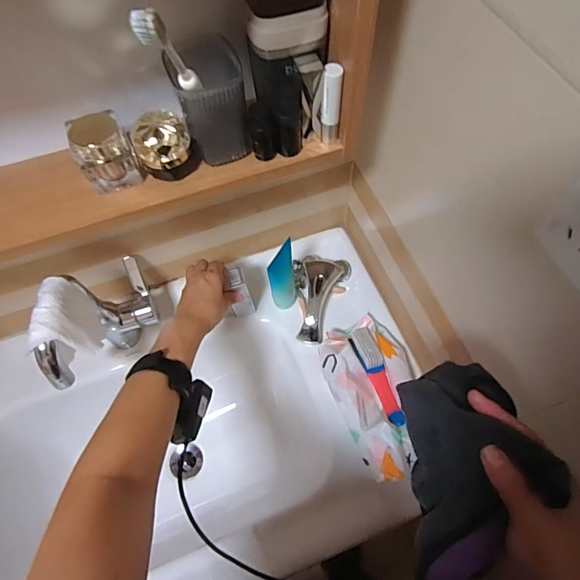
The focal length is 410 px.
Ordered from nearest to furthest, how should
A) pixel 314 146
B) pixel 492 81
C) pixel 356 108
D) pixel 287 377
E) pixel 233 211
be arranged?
1. pixel 492 81
2. pixel 356 108
3. pixel 314 146
4. pixel 233 211
5. pixel 287 377

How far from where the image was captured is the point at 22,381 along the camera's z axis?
0.65m

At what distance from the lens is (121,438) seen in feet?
1.20

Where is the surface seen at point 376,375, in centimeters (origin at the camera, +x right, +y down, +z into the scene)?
(12.9, 12.6, 61.2)

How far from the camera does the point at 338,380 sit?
0.60 metres

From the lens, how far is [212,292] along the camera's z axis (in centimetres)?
55.0

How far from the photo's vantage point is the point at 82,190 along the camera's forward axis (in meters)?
0.40

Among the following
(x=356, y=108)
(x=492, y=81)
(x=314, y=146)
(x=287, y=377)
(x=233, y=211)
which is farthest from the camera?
(x=287, y=377)

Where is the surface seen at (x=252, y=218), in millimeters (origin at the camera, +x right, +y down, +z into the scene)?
(-67, -126, 726)

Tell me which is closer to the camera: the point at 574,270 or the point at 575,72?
the point at 575,72

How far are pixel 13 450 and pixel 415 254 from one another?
0.65 m

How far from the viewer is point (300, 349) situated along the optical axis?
68.0 centimetres

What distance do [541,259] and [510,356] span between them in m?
0.14

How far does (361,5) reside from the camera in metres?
0.29

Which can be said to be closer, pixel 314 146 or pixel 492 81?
pixel 492 81

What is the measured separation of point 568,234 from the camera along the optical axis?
0.28 metres

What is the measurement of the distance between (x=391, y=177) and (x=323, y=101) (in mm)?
184

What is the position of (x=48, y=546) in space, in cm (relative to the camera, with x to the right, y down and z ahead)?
(-16.7, 17.7, 29.2)

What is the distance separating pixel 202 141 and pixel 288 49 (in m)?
0.11

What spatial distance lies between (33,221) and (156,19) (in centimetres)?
23.8

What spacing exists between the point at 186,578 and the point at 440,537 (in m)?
0.38

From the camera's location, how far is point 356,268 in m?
0.72
